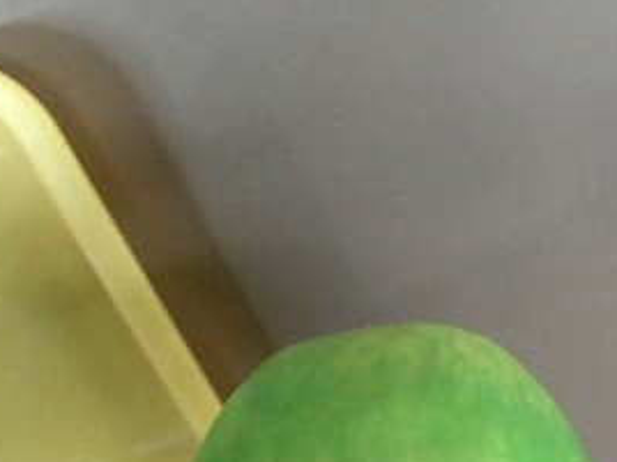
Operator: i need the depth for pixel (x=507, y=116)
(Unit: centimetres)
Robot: Its depth is about 30.4 centimetres.
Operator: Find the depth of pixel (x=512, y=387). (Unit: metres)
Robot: Close to 0.149 metres.
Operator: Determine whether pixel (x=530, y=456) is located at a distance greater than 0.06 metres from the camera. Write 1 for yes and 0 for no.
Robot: 1
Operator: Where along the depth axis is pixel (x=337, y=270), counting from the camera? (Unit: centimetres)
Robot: It's 33.7 centimetres away.
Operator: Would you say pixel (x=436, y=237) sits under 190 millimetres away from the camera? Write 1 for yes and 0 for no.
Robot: 0
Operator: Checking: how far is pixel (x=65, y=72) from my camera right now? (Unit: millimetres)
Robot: The camera is 319 millimetres from pixel (x=65, y=72).
